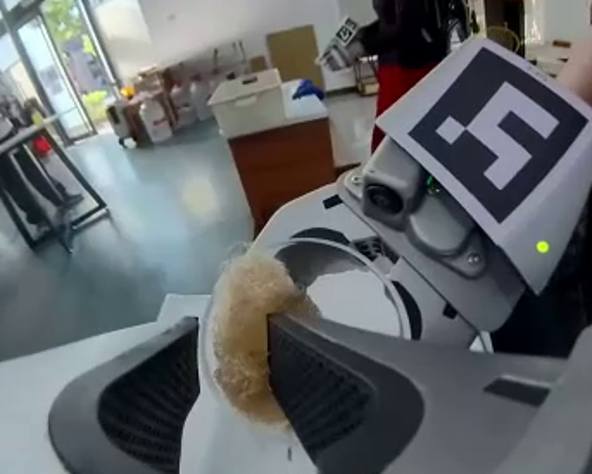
1. Which is the more faraway one, the surface at (33, 235) or the surface at (142, 168)?
The surface at (142, 168) is further.
2. Work out how far the surface at (42, 274) is from the camera's viewpoint.
1.12 m from the camera.
3. How much more remote from the camera is the surface at (95, 207) than the surface at (66, 271)?
0.35 m more distance.
4. the camera and the surface at (192, 38) more than 1.3 m apart?
Yep.
5. From this vantage point, how far off is the surface at (37, 92)?
It's 2.53 m away.
6. Using depth, how far is the surface at (95, 207) from the surface at (66, 271)?
Best guess: 0.56 m.
7. how far apart the surface at (142, 168) and the surface at (33, 235)
approx 1.09 m
